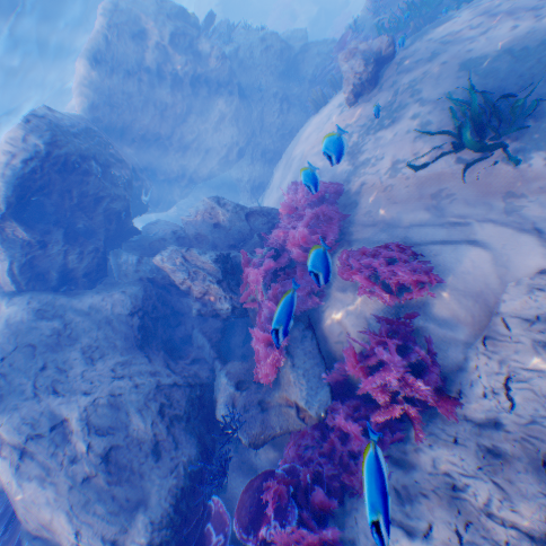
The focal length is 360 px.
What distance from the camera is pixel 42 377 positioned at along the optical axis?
6.84m

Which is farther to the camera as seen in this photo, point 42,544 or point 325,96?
point 325,96

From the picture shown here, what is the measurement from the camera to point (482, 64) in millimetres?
6773

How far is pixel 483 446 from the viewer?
4411 mm

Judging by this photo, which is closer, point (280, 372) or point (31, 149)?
point (280, 372)

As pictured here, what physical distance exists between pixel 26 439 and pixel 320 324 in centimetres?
541

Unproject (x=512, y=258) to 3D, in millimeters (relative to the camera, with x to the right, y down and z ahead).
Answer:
(3187, -213, 5029)

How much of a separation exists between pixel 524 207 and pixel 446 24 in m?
6.38

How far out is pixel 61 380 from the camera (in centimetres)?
684

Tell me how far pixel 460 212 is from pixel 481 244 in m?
0.64

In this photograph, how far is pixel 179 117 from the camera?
544 inches

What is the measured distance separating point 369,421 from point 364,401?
20.0 inches

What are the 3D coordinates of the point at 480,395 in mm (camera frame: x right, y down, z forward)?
(2526, 1478, 4737)

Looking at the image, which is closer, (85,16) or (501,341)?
(501,341)

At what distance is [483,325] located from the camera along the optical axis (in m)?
5.00

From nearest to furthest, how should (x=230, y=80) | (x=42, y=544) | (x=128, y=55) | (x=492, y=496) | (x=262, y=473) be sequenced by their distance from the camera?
(x=492, y=496), (x=262, y=473), (x=42, y=544), (x=128, y=55), (x=230, y=80)

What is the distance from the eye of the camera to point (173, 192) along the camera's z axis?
56.4ft

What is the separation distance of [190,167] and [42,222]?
784 cm

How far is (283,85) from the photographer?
1544 centimetres

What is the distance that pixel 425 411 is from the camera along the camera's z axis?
195 inches

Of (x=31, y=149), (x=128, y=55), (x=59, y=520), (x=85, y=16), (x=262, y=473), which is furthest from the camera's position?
(x=85, y=16)

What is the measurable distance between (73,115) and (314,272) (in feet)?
32.5

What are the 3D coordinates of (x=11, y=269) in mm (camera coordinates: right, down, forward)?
(-6225, -108, 8246)
